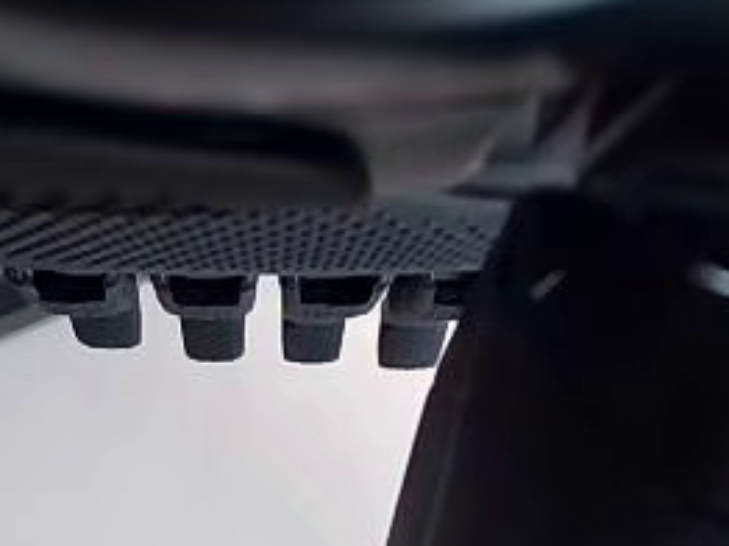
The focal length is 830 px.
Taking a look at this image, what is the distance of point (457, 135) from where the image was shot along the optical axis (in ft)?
0.176

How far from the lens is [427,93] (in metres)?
0.052

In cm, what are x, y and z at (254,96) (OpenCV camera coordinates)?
(-0.6, -1.0, 5.1)

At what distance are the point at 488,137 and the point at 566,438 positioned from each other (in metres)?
0.020

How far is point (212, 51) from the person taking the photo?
4.8 cm

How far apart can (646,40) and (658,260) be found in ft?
0.046

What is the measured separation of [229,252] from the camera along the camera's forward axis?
7.5cm

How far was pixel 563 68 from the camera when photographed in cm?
5.1

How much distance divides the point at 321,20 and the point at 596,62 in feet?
0.050

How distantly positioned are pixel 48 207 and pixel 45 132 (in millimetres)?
10

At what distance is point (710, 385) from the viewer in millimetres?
53

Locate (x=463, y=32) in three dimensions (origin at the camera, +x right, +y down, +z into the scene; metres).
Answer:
(0.005, -0.012, 0.049)

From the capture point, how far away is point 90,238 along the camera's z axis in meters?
0.072

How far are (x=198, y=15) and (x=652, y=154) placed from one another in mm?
27

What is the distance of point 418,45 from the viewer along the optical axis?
0.163 feet

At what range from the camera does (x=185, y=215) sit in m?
0.064

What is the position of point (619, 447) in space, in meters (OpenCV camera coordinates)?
(0.017, 0.011, 0.055)
